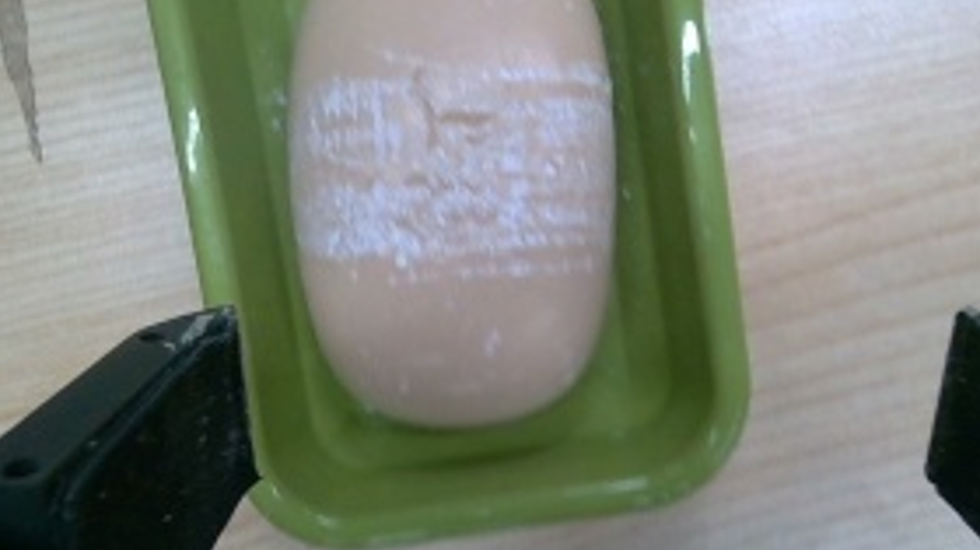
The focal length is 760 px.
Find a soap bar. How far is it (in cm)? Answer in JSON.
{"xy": [453, 110], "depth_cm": 12.6}
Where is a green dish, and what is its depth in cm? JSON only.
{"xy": [372, 481], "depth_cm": 15.3}
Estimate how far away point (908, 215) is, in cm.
16.3
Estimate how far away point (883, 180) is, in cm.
16.3
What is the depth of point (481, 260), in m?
0.128
